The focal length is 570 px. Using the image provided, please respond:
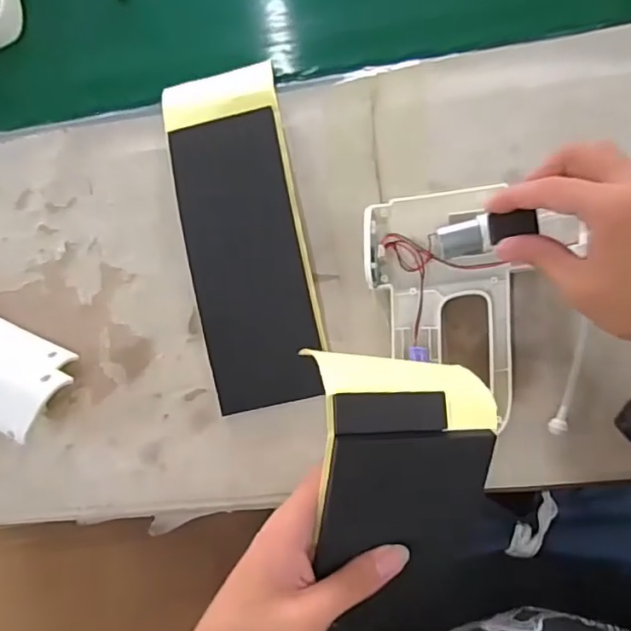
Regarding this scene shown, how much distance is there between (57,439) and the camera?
490 mm

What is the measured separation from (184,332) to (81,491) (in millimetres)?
161

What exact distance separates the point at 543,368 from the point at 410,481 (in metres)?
0.181

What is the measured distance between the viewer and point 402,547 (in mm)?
307

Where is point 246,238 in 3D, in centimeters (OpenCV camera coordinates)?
(-5.4, -5.9, 46.8)

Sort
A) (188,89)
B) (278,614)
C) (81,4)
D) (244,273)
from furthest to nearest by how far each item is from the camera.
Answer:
(81,4) → (188,89) → (244,273) → (278,614)

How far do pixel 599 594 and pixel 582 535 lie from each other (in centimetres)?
5.3

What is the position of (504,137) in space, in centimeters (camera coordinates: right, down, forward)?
(15.0, -13.7, 45.6)

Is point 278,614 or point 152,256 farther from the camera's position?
point 152,256

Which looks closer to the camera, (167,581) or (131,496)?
(131,496)

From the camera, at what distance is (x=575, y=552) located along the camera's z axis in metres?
0.509

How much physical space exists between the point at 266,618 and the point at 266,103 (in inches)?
15.36

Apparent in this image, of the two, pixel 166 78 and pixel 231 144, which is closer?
pixel 231 144

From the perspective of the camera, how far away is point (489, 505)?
1.752ft

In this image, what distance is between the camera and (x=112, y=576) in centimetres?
53.0

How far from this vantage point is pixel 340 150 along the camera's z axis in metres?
0.474

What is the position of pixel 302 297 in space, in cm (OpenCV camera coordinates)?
(-0.9, -1.2, 45.5)

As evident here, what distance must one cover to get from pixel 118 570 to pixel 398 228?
0.410 m

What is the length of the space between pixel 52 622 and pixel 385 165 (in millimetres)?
493

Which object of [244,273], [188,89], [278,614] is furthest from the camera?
[188,89]

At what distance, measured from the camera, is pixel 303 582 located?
11.65 inches

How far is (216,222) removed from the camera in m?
0.472

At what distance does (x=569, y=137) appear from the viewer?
44.7 cm
